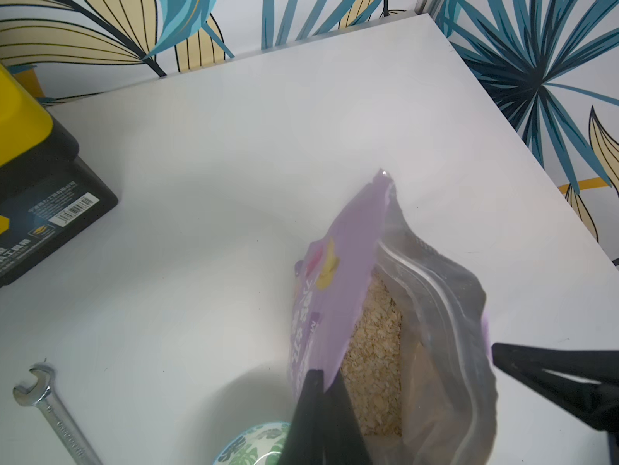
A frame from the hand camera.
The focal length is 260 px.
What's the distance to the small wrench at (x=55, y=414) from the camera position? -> around 26.1 centimeters
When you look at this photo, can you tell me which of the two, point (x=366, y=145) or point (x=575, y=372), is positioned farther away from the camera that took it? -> point (x=366, y=145)
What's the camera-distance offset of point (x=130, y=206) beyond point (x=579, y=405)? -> around 18.3 centimeters
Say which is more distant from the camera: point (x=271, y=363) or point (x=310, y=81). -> point (x=310, y=81)
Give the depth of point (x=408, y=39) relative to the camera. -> around 48.5 centimeters
